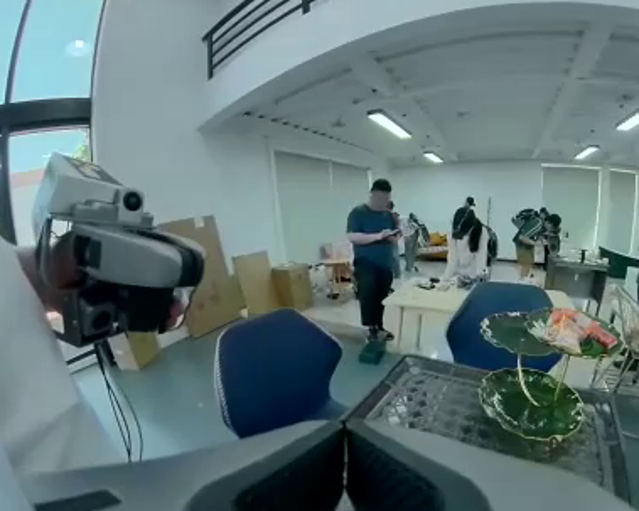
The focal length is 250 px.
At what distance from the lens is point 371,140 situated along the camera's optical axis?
5.257 metres

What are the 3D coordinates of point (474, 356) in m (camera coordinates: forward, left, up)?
(0.836, -0.609, -0.384)

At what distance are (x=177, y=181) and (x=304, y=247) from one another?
2426mm

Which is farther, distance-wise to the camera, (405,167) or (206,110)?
(405,167)

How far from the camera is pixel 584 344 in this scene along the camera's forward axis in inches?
9.90

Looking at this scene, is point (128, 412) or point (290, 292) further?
point (290, 292)

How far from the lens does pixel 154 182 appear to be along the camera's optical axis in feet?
8.837

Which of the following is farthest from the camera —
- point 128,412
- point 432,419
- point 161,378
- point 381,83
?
point 381,83

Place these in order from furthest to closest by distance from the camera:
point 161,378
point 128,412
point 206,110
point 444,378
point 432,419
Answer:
point 206,110 → point 161,378 → point 128,412 → point 444,378 → point 432,419

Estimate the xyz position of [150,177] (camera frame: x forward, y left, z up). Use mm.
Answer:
(2660, 1893, 918)

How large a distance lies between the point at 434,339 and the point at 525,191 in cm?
512.0

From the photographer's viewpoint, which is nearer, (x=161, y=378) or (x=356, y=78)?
(x=161, y=378)

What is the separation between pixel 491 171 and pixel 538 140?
56.47 inches

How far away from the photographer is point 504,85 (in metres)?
2.423

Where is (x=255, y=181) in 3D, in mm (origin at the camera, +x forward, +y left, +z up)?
(3818, 956, 1115)

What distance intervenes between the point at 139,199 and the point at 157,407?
6.653 ft

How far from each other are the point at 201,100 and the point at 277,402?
3.486 metres

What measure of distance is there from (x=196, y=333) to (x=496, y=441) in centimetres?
299.5

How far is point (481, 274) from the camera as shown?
190.9 centimetres

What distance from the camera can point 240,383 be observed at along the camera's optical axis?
64.9 centimetres

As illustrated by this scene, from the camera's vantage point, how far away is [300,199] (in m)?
4.665

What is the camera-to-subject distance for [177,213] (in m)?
2.917

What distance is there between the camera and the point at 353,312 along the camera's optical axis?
364.8 centimetres
